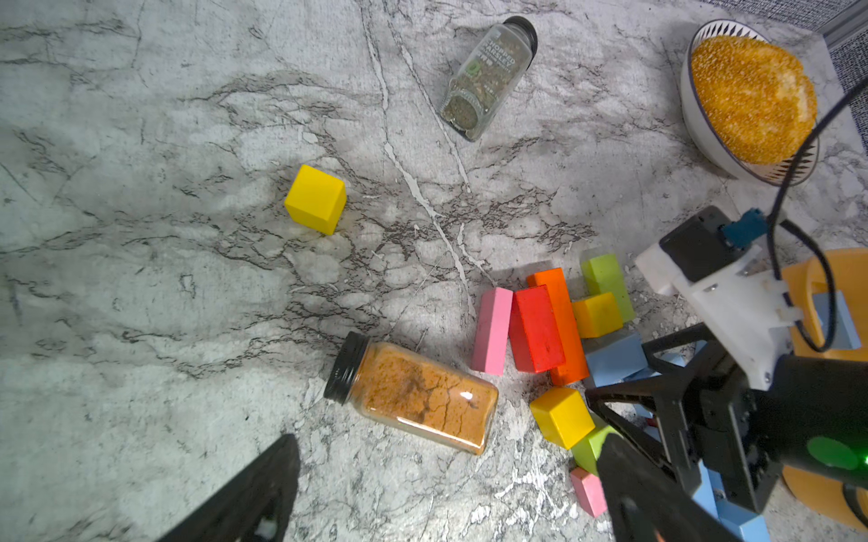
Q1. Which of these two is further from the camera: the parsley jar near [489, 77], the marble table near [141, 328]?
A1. the parsley jar

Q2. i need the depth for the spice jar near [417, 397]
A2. around 18 centimetres

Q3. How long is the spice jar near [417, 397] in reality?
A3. around 10 centimetres

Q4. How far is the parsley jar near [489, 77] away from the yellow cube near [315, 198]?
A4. around 16 centimetres

